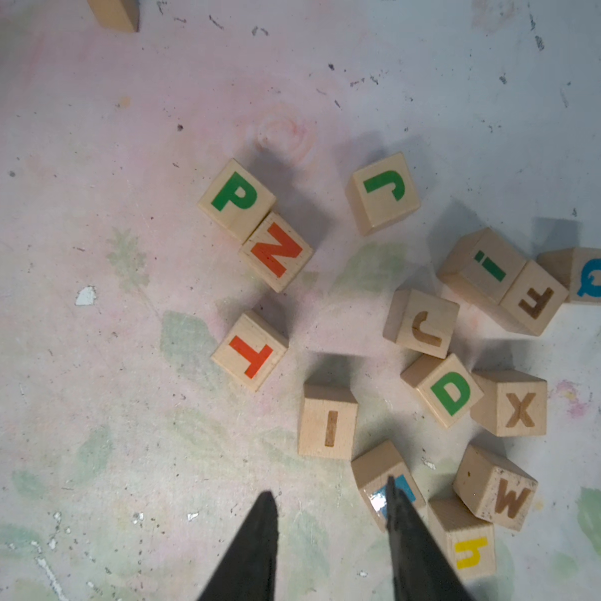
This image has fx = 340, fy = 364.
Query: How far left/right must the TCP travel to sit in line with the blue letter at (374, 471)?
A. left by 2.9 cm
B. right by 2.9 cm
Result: B. right by 2.9 cm
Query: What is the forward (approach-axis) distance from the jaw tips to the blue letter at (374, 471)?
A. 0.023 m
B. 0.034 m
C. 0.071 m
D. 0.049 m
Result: C. 0.071 m
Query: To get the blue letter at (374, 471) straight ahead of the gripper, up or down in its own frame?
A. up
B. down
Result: B. down
